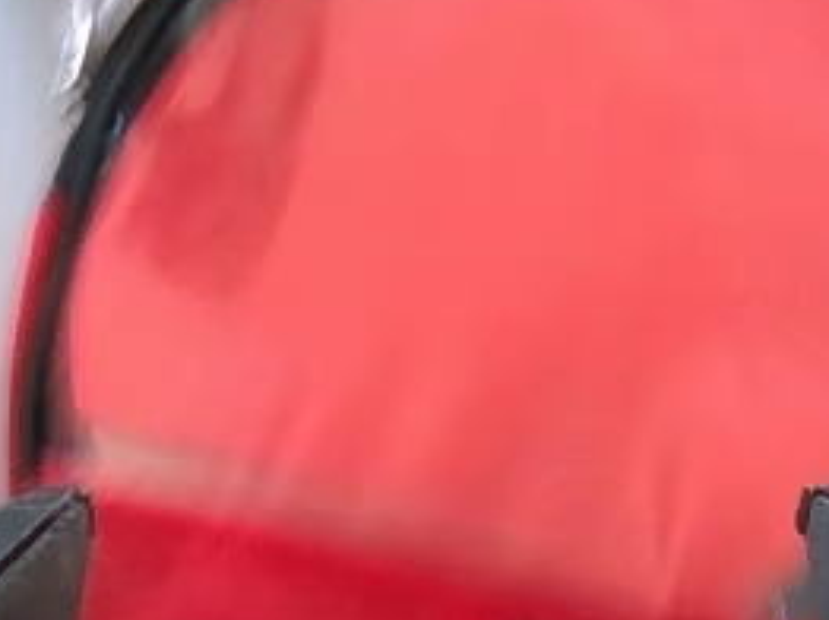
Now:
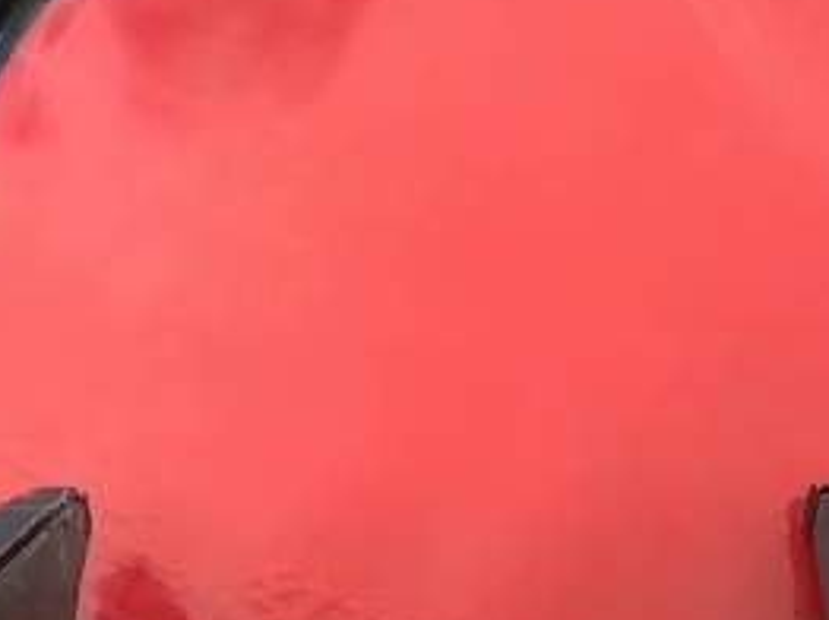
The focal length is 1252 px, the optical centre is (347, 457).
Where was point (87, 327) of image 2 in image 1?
[196, 305]
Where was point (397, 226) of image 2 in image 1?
[400, 218]
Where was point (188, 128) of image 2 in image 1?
[255, 171]
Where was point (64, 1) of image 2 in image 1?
[165, 97]
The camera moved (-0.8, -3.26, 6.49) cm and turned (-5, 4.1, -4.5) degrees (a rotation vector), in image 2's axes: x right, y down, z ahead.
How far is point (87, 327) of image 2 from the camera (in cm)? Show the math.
In image 1: (196, 305)
Lens distortion: small
With the camera's turn undone = (196, 305) rotated by (5, -4.1, 4.5) degrees = (118, 175)
Parallax in y = 175 − 327 = -152 px
Pixels from centre = 175 − 457 = -282 px
Depth = (focal length × move down − pixels from centre × move ahead) ÷ parallax = (1252 × (-3.26) − (-282) × 6.49) ÷ (-152) = (-4081.52 − (-1830.18)) ÷ (-152) = -2251.34 ÷ (-152) = 14.8 cm
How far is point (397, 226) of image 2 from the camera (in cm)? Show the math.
In image 1: (400, 218)
Lens distortion: small
With the camera's turn undone = (400, 218) rotated by (5, -4.1, 4.5) degrees = (334, 104)
Parallax in y = 104 − 226 = -122 px
Pixels from centre = 104 − 457 = -353 px
Depth = (focal length × move down − pixels from centre × move ahead) ÷ parallax = (1252 × (-3.26) − (-353) × 6.49) ÷ (-122) = (-4081.52 − (-2290.97)) ÷ (-122) = -1790.55 ÷ (-122) = 14.7 cm
